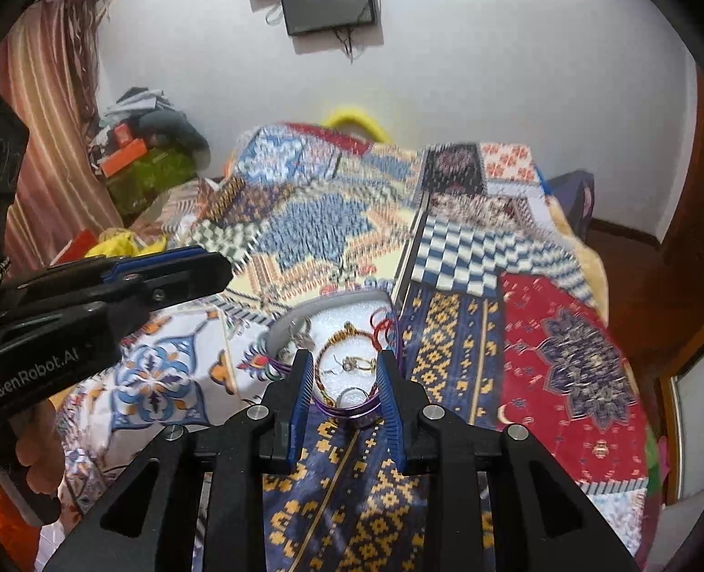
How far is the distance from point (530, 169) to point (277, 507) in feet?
2.309

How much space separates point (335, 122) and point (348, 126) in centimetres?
6.2

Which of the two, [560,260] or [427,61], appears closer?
[560,260]

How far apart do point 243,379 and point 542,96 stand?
4.836 feet

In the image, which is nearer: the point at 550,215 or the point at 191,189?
the point at 550,215

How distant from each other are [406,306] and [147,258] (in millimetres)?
195

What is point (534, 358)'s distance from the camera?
175mm

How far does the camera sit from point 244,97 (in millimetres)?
1162

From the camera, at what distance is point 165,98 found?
1.106 m

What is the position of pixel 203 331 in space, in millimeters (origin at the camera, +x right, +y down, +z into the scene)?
(-136, 41, 231)

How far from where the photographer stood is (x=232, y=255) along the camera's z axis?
308 mm

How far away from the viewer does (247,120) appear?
1.268m

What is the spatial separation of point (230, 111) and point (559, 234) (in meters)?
1.584

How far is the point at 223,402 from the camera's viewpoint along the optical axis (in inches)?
7.57

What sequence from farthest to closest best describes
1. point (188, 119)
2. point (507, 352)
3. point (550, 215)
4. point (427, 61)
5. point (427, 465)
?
point (188, 119) → point (427, 61) → point (550, 215) → point (507, 352) → point (427, 465)

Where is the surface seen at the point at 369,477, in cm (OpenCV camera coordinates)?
(1.2, 11.5, 14.2)

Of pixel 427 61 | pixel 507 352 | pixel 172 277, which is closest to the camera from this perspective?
pixel 172 277

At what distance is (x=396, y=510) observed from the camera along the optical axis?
12.2cm

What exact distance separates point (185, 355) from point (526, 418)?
10.54 inches

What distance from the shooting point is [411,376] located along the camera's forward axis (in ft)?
0.627

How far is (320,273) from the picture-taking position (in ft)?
0.874

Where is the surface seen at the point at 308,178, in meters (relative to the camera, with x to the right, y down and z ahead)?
(-0.084, -0.212, 0.522)
